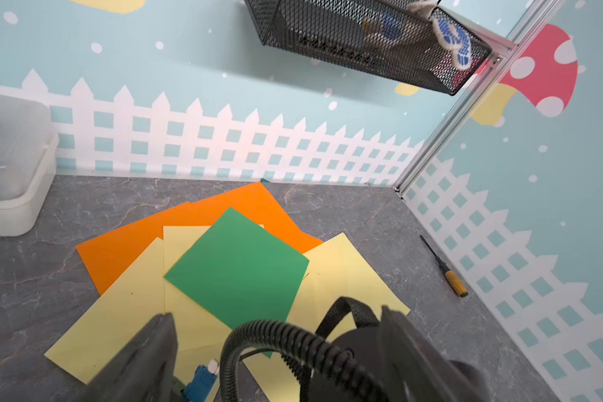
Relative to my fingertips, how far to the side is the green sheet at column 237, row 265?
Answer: 6 centimetres to the left, roughly.
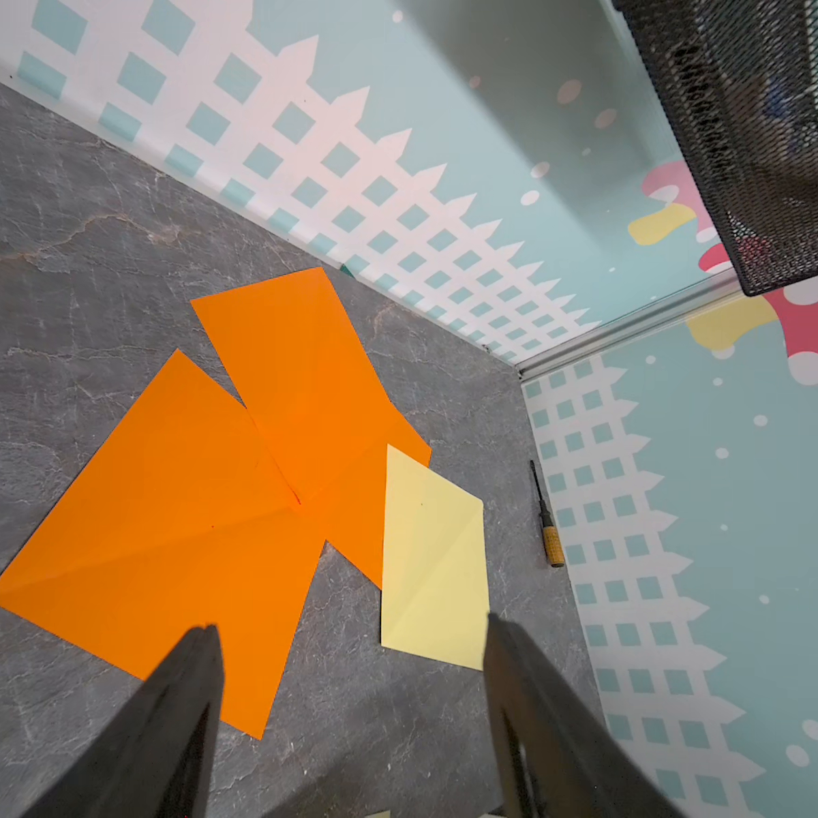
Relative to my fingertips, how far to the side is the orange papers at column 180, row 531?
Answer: 11 centimetres to the left, roughly.
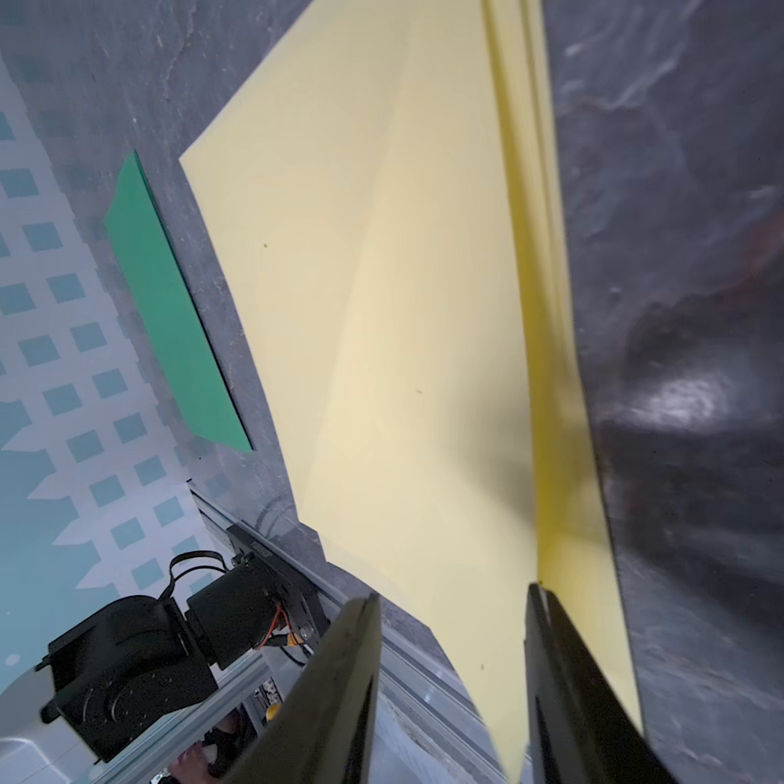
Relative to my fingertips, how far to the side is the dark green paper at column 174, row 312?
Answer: 20 centimetres to the left, roughly.
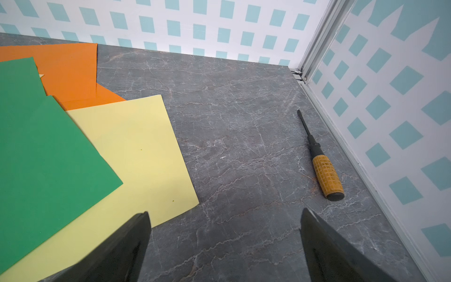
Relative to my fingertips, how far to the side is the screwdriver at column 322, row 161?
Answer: 14 centimetres to the right, roughly.
